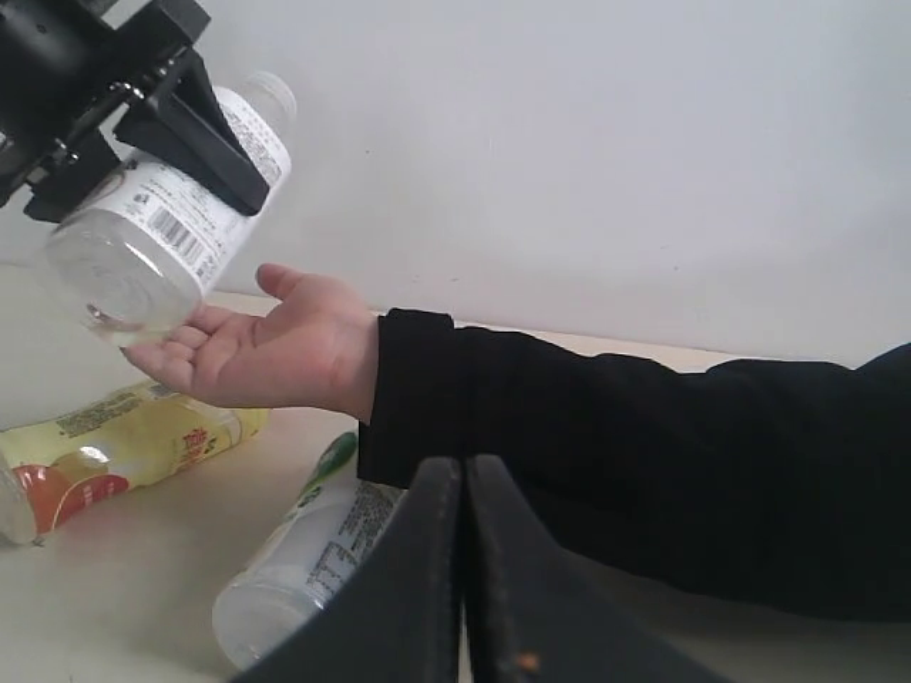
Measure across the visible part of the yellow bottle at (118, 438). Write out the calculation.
Physical size ≈ 6.0 cm
Edges: (100, 400), (141, 486)
Size in the image = sqrt((141 - 100)^2 + (486 - 400)^2) = 95 px
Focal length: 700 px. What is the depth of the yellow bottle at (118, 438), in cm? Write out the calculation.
Distance from the camera = focal length * physical size / size in the image = 700 * 6.0 / 95 = 44.2 cm
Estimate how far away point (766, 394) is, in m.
0.314
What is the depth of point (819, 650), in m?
0.374
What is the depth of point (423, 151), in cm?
67.4
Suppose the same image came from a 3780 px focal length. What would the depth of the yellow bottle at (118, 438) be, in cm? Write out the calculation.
Distance from the camera = focal length * physical size / size in the image = 3780 * 6.0 / 95 = 238.7 cm
